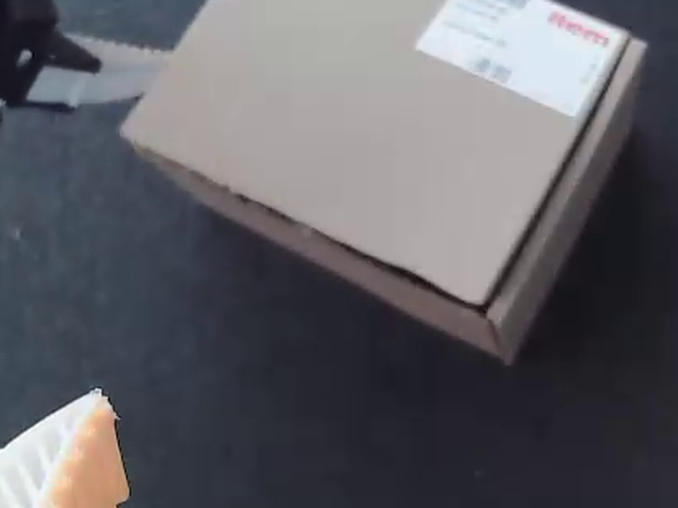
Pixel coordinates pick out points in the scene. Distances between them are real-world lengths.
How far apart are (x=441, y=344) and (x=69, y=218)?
209 millimetres

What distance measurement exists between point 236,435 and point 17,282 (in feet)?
0.505

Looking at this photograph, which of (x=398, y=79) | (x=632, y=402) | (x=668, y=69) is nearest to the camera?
(x=398, y=79)

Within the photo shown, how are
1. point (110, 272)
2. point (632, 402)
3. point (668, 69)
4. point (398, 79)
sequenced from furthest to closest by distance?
point (110, 272)
point (668, 69)
point (632, 402)
point (398, 79)

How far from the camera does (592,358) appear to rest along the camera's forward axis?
38.0 centimetres

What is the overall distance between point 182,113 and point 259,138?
0.124ft

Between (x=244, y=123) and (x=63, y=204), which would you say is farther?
(x=63, y=204)

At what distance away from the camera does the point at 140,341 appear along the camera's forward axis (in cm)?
43.3

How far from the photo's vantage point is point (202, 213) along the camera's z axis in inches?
17.46

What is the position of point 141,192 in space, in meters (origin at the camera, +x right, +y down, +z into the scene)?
(-0.102, -0.032, 0.455)

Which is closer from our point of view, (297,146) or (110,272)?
(297,146)

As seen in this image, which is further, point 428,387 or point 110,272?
point 110,272

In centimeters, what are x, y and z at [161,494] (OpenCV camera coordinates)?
(-8.6, 11.3, 40.9)

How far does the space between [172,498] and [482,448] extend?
14.7 cm

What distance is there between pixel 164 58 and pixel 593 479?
258 mm

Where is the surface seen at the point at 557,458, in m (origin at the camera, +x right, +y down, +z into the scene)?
(0.093, 0.088, 0.372)

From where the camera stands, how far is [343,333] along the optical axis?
410 millimetres

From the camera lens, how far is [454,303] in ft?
1.051

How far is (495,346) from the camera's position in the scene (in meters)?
0.357

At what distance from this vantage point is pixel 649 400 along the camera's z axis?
1.210 feet

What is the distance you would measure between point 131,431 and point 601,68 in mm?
272

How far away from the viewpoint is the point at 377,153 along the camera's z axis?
32.6 centimetres

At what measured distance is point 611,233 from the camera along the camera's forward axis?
393 millimetres
